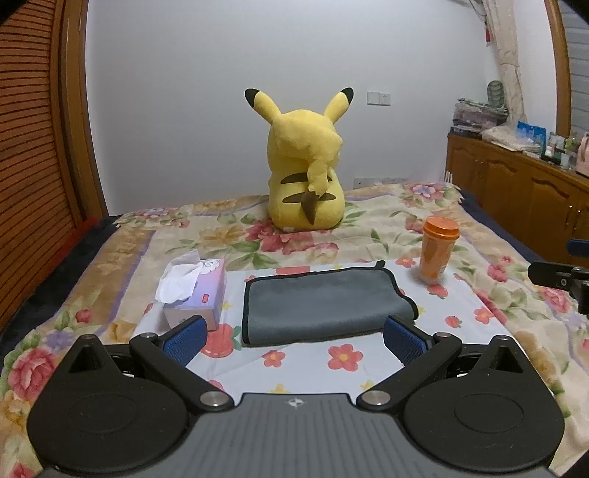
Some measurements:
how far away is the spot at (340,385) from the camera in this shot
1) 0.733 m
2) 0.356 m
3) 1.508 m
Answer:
2
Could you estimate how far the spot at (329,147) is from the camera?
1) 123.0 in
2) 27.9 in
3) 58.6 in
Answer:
2
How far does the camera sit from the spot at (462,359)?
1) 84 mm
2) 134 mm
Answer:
1
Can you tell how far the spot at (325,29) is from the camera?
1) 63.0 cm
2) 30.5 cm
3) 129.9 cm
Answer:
3
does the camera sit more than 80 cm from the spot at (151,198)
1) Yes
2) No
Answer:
1
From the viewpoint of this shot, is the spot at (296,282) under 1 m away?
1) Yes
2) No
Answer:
1
